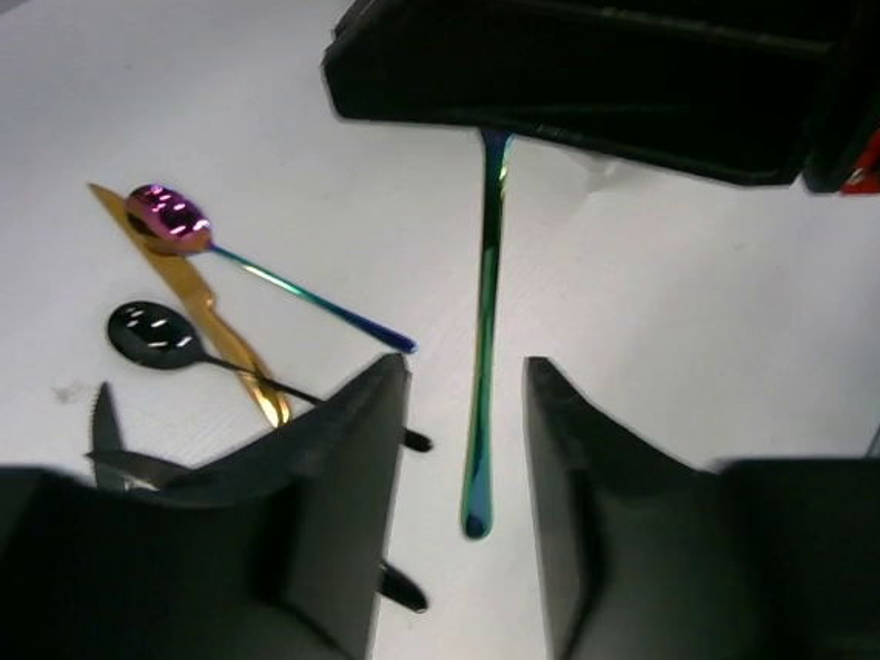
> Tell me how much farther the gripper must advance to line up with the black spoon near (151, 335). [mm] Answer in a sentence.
Along the tool axis, the black spoon near (151, 335) sits beyond the tool tip by 128 mm.
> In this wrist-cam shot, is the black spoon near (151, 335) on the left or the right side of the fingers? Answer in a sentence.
Relative to the gripper, the black spoon near (151, 335) is on the left.
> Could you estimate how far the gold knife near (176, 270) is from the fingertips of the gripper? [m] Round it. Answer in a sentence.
The separation between the fingertips and the gold knife near (176, 270) measures 0.32 m.
